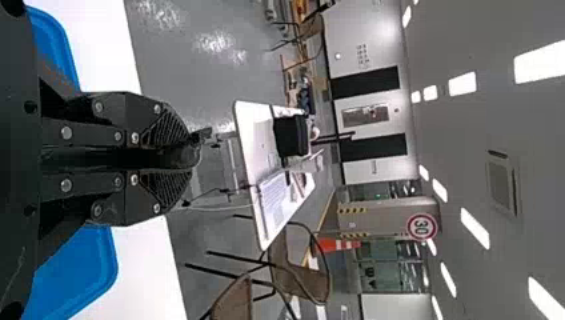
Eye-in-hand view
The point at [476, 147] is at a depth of 4.42 m.
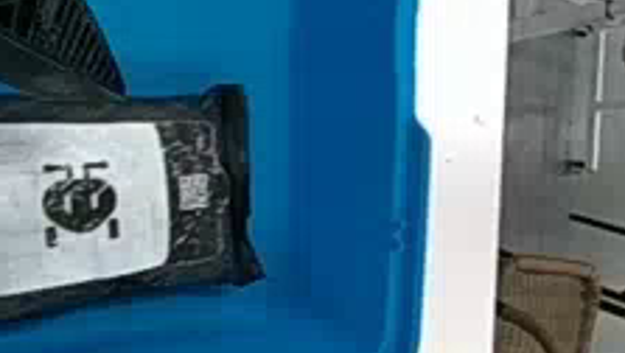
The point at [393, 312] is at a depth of 0.27 m.
